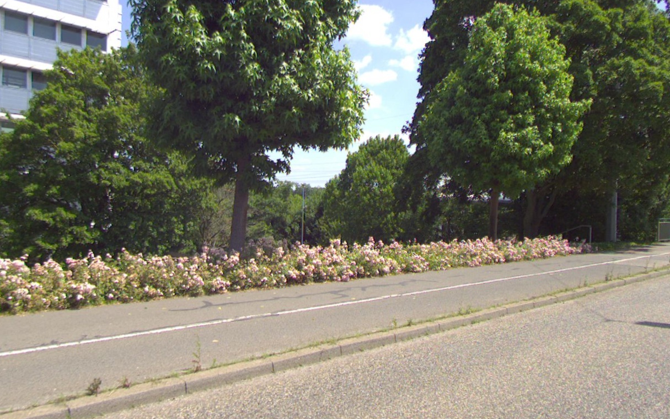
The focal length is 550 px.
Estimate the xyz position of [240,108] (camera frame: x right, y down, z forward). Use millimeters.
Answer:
(-1685, -1733, 9603)

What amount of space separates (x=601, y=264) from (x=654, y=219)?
15.6 meters

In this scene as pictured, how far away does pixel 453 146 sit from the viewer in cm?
1912

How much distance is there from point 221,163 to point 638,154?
1794cm

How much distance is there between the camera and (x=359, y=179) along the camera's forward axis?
46.2 meters

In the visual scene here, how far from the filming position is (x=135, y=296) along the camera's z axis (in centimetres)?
783

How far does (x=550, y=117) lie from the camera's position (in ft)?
59.9

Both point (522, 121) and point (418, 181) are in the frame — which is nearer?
point (522, 121)

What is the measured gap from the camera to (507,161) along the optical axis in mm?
17975

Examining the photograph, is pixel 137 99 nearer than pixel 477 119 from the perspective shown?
Yes

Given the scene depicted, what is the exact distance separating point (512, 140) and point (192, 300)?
14099mm

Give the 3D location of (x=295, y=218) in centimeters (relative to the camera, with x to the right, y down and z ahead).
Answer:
(-488, 100, 6679)

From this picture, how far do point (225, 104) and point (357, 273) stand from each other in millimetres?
4515

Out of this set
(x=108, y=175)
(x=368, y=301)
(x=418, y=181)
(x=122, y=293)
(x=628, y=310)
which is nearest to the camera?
(x=122, y=293)

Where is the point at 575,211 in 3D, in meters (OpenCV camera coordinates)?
(12.00, 0.12, 29.70)

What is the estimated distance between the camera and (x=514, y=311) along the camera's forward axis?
358 inches

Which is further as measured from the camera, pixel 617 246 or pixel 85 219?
pixel 617 246

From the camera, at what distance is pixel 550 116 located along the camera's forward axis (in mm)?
18364

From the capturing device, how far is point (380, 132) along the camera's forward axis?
5046 cm

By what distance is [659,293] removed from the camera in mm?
11702

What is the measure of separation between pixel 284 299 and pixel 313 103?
344 cm

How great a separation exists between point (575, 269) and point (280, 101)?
355 inches

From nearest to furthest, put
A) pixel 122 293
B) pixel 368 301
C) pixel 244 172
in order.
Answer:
pixel 122 293 → pixel 368 301 → pixel 244 172
